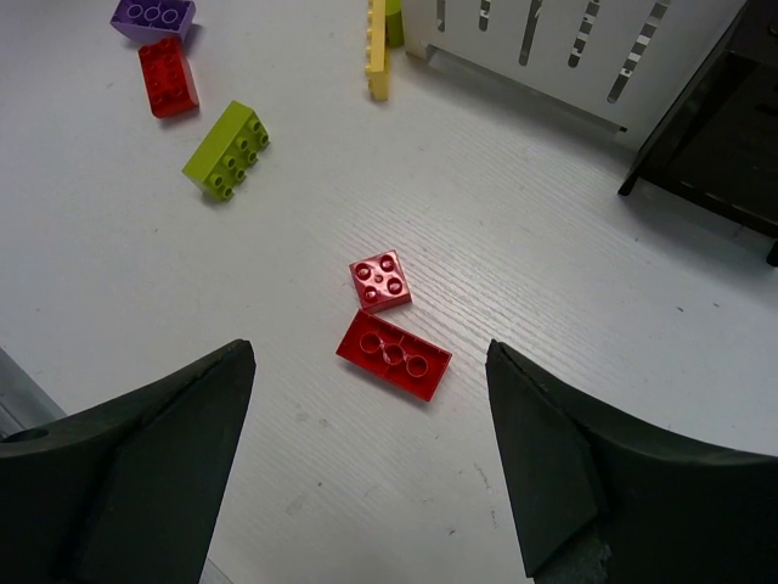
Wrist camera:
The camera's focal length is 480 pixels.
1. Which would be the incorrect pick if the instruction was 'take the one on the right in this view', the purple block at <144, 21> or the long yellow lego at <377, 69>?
the purple block
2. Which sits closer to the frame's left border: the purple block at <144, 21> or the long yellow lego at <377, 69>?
the purple block
